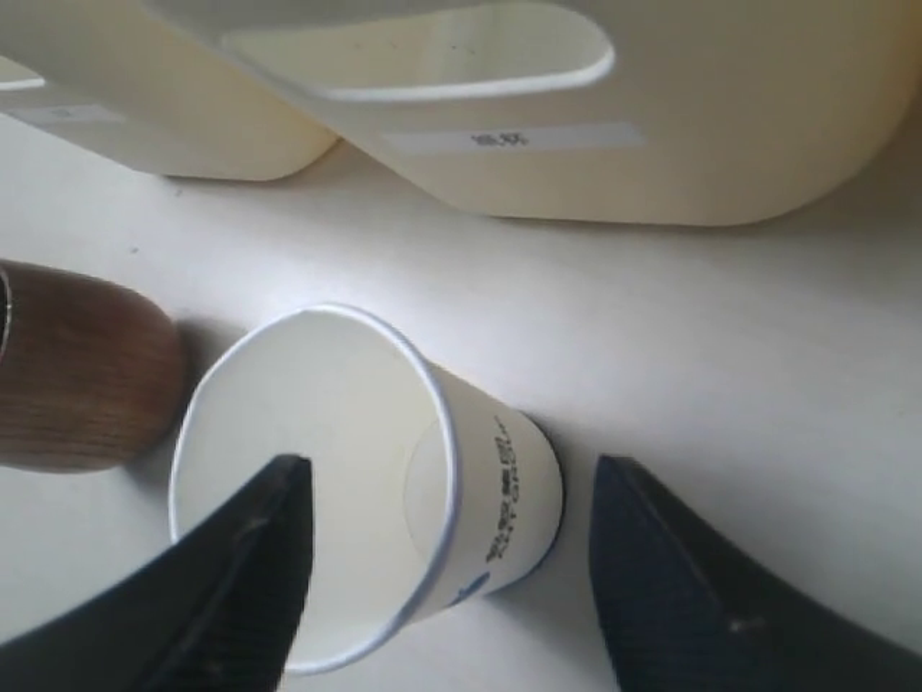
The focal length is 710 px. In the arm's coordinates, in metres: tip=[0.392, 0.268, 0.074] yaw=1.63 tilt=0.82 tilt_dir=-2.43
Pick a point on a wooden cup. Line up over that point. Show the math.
Wooden cup: pixel (91, 353)
Going straight down, the gripper lands at: (471, 504)
Error right in the picture: about -0.166 m
Error up in the picture: about 0.048 m
Picture right, in the arm's axes = (cos(yaw), sin(yaw)) = (cos(1.63), sin(1.63)) = (-0.059, 0.998)
Picture up, in the arm's axes = (-sin(yaw), cos(yaw)) = (-0.998, -0.059)
Move = error right * picture right + error up * picture up = -0.166 * (-0.059, 0.998) + 0.048 * (-0.998, -0.059) = (-0.038, -0.169) m
Target = tip + move = (0.392, 0.268) + (-0.038, -0.169) = (0.354, 0.099) m
Distance to move = sqrt((-0.038)^2 + (-0.169)^2) = 0.173 m
Lined up already (within 0.02 m)? 0.173 >= 0.02, so no
